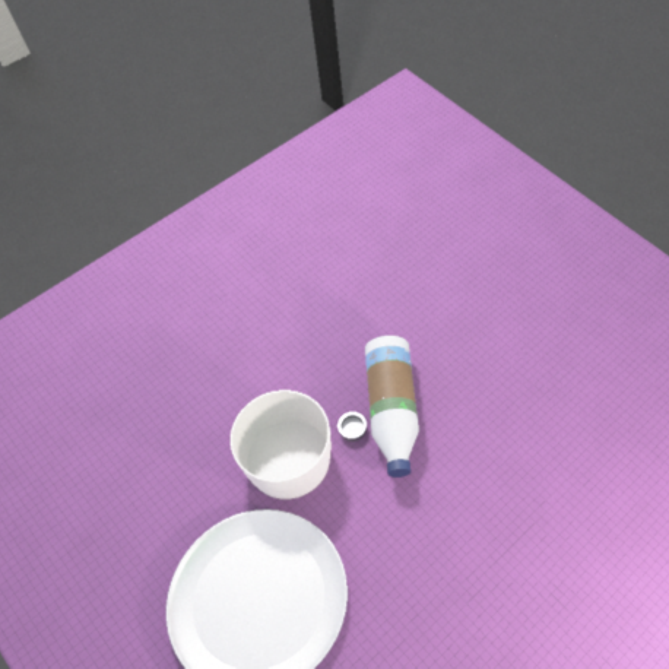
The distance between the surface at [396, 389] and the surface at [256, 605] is 311 millimetres.
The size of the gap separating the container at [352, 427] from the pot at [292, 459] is 19 millimetres.
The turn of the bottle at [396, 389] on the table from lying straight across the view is 87°.
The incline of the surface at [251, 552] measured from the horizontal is 0°.
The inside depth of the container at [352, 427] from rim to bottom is 11 millimetres.
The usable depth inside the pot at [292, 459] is 73 millimetres.
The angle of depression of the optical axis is 58°.
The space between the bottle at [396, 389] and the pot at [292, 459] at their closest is 54 millimetres.
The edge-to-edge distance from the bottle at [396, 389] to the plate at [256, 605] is 106 millimetres.
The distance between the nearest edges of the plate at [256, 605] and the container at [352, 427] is 120 millimetres.
